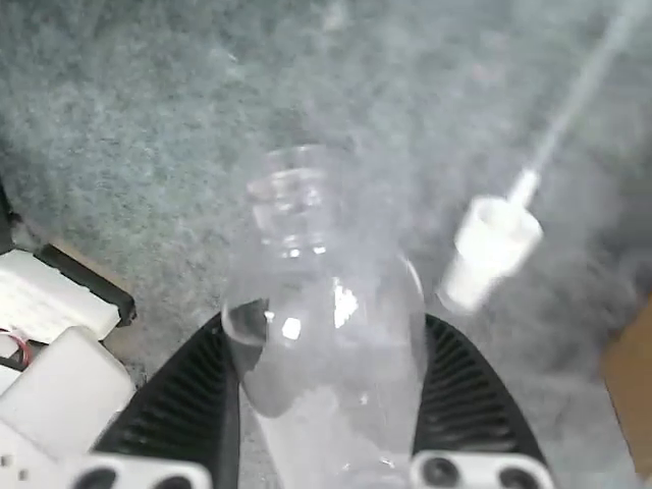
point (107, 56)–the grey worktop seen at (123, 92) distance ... 0.5 inches
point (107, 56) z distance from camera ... 6.3 inches
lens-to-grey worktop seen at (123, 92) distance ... 6.5 inches
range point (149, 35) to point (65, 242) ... 4.0 inches
